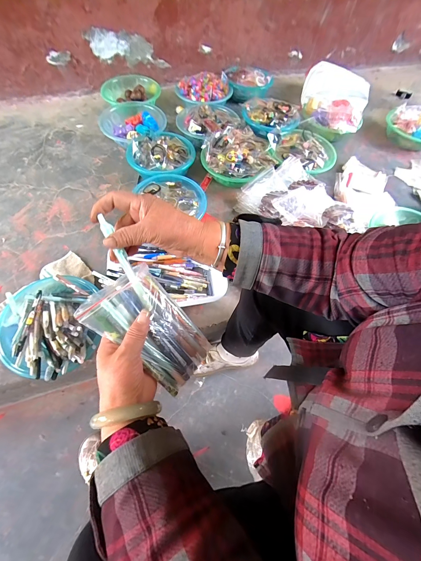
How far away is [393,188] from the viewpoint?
0.91 metres

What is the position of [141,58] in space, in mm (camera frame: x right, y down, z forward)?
(-311, -993, 1112)

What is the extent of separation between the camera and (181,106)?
1098 millimetres

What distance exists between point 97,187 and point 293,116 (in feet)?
2.58

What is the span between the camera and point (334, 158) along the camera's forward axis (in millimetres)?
887

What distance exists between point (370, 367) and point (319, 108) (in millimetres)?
1126

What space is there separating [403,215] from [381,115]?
28.41 inches

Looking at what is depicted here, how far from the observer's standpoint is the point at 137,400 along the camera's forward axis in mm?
267

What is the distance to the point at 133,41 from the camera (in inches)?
41.58

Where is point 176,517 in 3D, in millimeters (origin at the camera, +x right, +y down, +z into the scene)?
(-29, 201, 211)

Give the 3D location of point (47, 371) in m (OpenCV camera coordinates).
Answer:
(-0.313, 0.176, 0.477)

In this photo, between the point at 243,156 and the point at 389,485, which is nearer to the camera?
the point at 389,485

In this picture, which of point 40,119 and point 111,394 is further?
point 40,119

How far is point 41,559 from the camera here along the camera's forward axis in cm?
54.3

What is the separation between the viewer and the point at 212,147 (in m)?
0.85

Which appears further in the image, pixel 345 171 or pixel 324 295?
pixel 345 171

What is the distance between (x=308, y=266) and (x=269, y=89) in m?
1.16

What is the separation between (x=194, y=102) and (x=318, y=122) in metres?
0.51

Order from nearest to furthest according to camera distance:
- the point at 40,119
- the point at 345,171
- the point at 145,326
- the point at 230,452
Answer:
the point at 145,326 < the point at 230,452 < the point at 345,171 < the point at 40,119

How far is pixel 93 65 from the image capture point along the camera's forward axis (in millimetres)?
1077

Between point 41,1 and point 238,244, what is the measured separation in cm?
130.1

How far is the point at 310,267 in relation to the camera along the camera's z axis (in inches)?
12.56

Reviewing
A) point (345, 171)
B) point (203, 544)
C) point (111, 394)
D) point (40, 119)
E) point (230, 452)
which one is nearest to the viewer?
point (203, 544)
